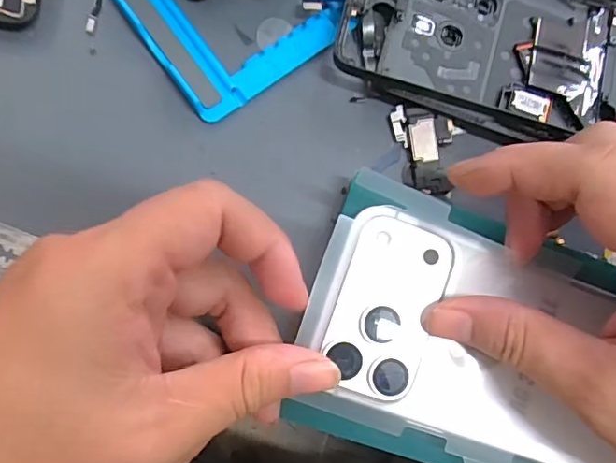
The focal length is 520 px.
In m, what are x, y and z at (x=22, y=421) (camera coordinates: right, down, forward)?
(-0.074, 0.051, 0.139)

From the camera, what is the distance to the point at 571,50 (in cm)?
24.1

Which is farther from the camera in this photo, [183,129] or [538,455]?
[183,129]

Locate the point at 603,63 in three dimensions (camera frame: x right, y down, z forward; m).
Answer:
(0.135, -0.075, 0.238)

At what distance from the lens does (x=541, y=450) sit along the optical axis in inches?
7.78

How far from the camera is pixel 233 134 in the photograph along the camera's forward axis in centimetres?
23.8

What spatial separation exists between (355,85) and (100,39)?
0.353ft

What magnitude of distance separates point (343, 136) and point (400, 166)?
2.9cm

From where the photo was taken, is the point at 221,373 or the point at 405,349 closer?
the point at 221,373

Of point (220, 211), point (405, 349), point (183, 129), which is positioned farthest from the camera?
point (183, 129)

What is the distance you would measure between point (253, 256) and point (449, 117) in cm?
11.3

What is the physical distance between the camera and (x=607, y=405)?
0.150 metres

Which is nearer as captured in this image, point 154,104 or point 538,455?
point 538,455

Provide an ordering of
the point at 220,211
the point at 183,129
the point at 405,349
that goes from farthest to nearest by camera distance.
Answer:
the point at 183,129 > the point at 405,349 > the point at 220,211

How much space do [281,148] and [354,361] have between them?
10.2 centimetres

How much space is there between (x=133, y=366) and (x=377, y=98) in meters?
0.155

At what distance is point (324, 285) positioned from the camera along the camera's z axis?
0.647 ft

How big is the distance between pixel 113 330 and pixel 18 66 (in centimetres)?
13.9

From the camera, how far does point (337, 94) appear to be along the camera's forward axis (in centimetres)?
24.3

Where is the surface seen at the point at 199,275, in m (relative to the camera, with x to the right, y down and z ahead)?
(-0.037, 0.017, 0.189)

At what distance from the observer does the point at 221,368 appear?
0.173 meters

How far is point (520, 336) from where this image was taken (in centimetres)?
17.5

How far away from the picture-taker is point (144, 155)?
0.235 m
